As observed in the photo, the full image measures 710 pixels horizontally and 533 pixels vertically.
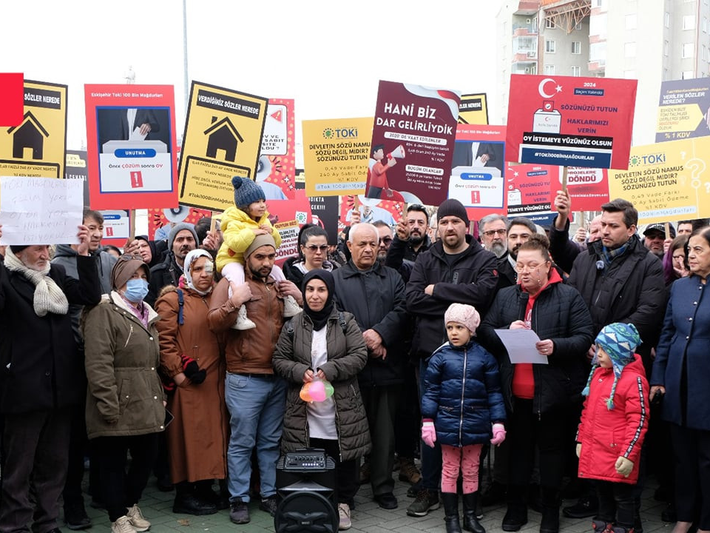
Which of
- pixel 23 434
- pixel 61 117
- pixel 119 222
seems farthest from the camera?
pixel 119 222

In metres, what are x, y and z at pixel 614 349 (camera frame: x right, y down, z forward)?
(1.90, 0.61, 6.04)

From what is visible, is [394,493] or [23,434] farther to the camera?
[394,493]

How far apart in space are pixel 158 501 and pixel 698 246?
493 cm

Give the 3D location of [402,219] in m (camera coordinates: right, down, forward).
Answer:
(0.50, -0.50, 8.66)

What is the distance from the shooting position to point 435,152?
8.51 m

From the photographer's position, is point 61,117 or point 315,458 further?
point 61,117

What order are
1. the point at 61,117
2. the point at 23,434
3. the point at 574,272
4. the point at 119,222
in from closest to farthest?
the point at 23,434 → the point at 574,272 → the point at 61,117 → the point at 119,222

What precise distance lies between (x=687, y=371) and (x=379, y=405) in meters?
2.49

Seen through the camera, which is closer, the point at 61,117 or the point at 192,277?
the point at 192,277

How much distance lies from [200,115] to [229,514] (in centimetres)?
422

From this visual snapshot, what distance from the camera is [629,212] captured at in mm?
6705

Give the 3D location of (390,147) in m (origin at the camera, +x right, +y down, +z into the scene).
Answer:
(0.36, -1.23, 8.48)

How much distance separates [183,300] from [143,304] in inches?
16.5

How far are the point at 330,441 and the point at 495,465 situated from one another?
4.63ft

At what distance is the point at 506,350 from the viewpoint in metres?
6.57

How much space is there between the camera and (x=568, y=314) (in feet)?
21.0

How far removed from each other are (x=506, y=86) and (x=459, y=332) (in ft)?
249

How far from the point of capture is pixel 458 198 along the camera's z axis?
425 inches

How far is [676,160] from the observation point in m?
9.44

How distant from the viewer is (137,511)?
647 centimetres

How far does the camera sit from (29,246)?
235 inches

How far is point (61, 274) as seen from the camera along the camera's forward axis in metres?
6.10
